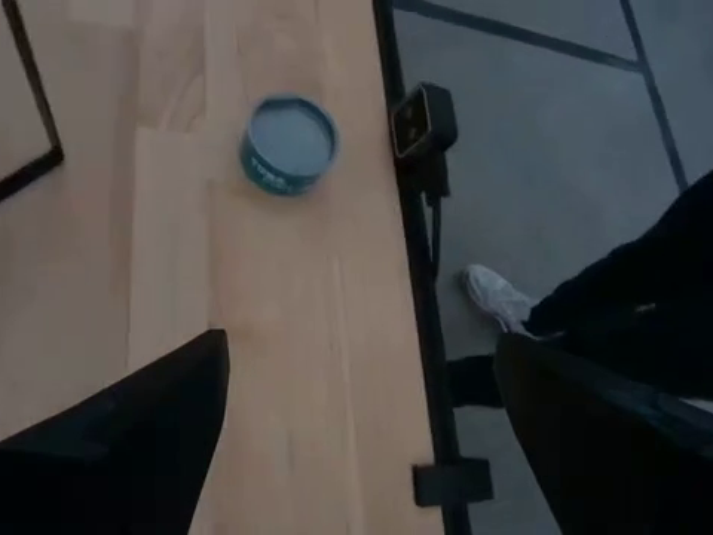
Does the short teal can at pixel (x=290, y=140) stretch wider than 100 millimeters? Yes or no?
no
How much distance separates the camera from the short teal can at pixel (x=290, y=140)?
approximately 327 millimeters
